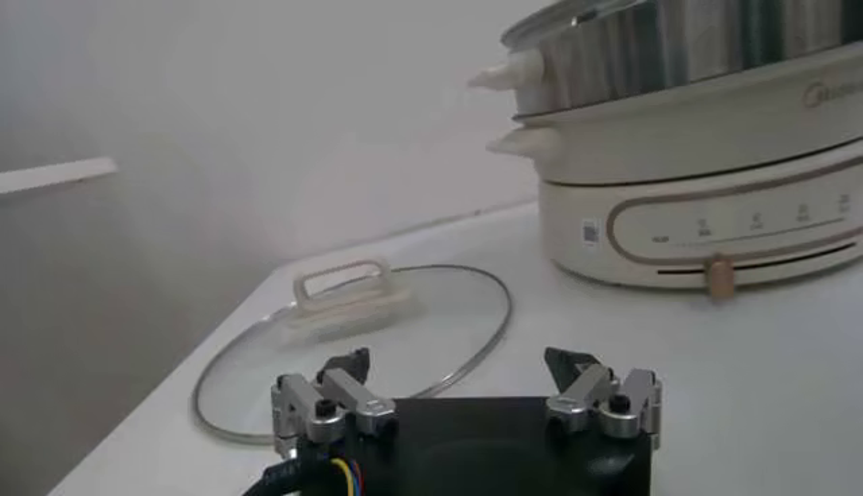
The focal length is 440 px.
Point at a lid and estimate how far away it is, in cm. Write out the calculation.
Position in the image: (424, 314)
Endpoints: (195, 386), (507, 294)
Apparent size = sqrt((507 - 195)^2 + (386 - 294)^2) = 325 px
Real size: about 29.0 cm
Distance = focal length * real size / apparent size = 440 * 29.0 / 325 = 39.3 cm
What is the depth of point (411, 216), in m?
0.743
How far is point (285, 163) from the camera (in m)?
0.718
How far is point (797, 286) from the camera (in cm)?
30.6
